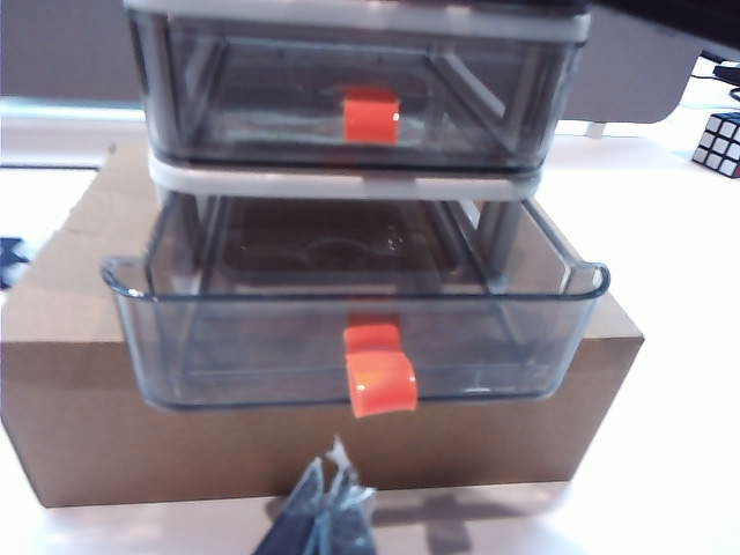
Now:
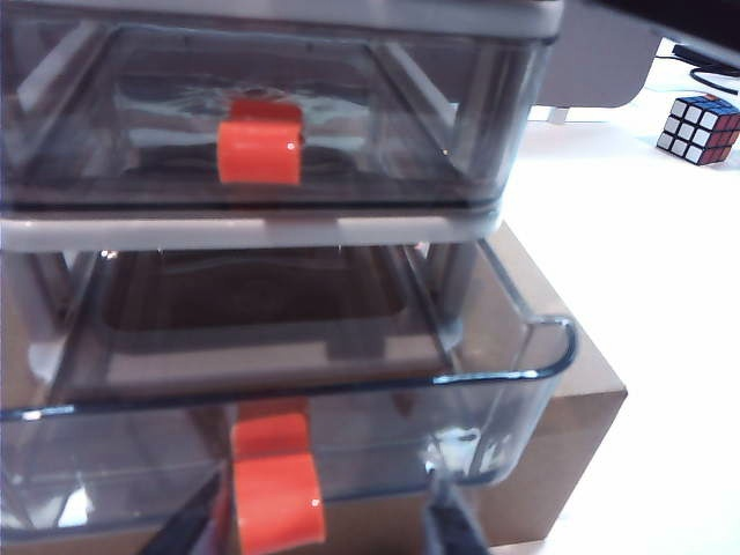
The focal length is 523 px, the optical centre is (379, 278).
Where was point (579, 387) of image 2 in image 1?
[605, 332]
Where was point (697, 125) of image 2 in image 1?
[731, 139]
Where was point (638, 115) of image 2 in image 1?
[674, 131]
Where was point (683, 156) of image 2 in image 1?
[718, 169]
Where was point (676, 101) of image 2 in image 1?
[712, 117]
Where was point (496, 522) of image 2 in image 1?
[532, 455]
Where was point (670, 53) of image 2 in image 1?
[708, 74]
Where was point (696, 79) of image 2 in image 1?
[734, 98]
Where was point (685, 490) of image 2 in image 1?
[704, 451]
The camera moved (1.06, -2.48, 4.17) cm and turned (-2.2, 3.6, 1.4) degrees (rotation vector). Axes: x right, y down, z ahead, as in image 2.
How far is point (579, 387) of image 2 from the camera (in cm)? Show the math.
Match in image 1: (605, 332)
Lens distortion: small
Without the rotation = (605, 332) rotated by (2.2, -3.6, -1.4) degrees = (567, 306)
Parallax in y = 306 - 387 = -81 px
Pixels from centre = 306 - 278 = 28 px
Depth = (focal length × move down - pixels from centre × move ahead) / parallax = (523 × (-2.48) - 28 × 4.17) / (-81) = (-1297.04 - 116.76) / (-81) = -1413.8 / (-81) = 17.5 cm
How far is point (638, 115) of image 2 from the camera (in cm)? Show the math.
Match in image 1: (674, 131)
Lens distortion: small
Without the rotation = (674, 131) rotated by (2.2, -3.6, -1.4) degrees = (631, 108)
Parallax in x = 631 - 638 = -7 px, too small to triangulate
Depth by eye ≈ 77.3 cm
